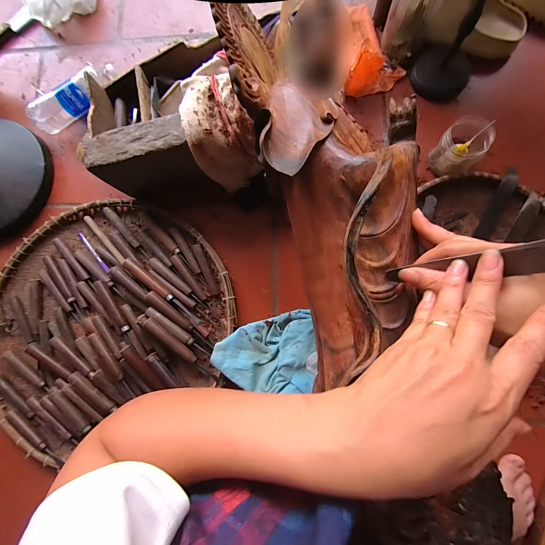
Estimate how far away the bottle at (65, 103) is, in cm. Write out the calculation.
Endpoints: (34, 122), (114, 68)
Physical span ≈ 21.5 cm
Span in pixels = sqrt((114 - 34)^2 + (122 - 68)^2) = 97 px
Focal length ≈ 260 px
Depth = focal length * physical span / span in pixels = 260 * 21.5 / 97 = 57.6 cm
